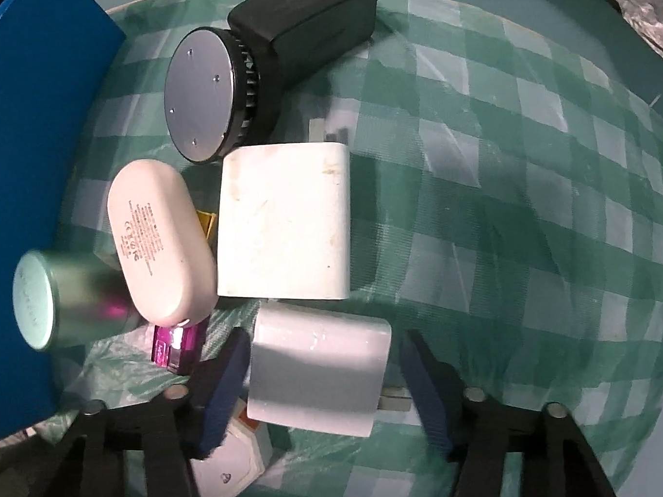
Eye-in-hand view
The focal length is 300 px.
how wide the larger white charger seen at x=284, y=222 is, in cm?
4.8
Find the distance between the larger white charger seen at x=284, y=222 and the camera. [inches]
4.1
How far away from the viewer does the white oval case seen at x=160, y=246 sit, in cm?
9.7
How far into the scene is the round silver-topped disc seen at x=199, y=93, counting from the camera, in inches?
3.7
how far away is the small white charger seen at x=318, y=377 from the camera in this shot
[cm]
10.1
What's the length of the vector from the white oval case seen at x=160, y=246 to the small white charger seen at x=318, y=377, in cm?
7.4
